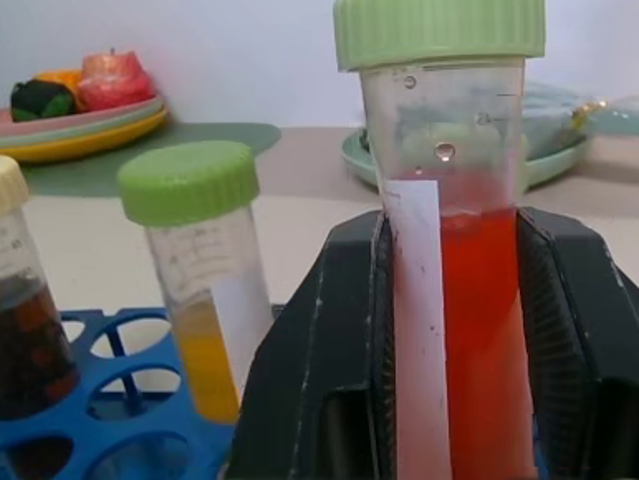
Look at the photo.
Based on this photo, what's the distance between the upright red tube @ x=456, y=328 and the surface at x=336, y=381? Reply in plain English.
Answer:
roughly 1.4 inches
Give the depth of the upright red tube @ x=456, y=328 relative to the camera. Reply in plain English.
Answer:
Approximately 3.8 inches.
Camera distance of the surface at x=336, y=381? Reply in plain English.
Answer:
Roughly 2.6 inches from the viewpoint.
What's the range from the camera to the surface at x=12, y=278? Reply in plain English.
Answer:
7.4 inches from the camera.
